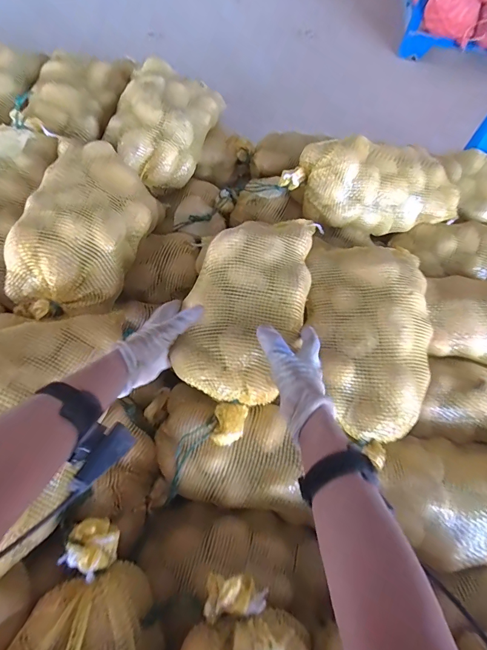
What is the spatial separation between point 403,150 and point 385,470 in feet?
1.942

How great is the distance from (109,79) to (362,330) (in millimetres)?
752

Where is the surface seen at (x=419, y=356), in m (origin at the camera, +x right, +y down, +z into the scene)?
(0.269, 0.049, 0.555)

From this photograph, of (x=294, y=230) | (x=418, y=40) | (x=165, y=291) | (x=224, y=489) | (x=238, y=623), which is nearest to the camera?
(x=238, y=623)

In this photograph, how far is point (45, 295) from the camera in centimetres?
53.7

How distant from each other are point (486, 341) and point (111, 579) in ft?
2.181

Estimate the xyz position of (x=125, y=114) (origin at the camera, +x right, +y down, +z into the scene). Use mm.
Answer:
(-230, -408, 704)

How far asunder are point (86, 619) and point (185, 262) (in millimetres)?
522

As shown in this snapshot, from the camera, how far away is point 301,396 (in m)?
0.380

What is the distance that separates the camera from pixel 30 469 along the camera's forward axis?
296mm

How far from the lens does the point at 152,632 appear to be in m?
0.434

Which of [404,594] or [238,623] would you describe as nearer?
[404,594]

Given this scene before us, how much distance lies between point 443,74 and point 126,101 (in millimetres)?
2351

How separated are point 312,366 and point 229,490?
22.9cm

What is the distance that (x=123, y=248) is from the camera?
577 mm

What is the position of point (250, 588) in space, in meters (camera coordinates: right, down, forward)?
(0.008, 0.309, 0.426)

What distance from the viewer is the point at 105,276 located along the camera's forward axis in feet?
1.810

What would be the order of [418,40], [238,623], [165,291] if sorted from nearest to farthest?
[238,623]
[165,291]
[418,40]

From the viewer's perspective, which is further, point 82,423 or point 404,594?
point 82,423

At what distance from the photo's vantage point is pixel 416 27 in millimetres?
2079

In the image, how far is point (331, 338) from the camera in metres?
0.562

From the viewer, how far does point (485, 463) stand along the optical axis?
580 mm

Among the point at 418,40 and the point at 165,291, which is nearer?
the point at 165,291
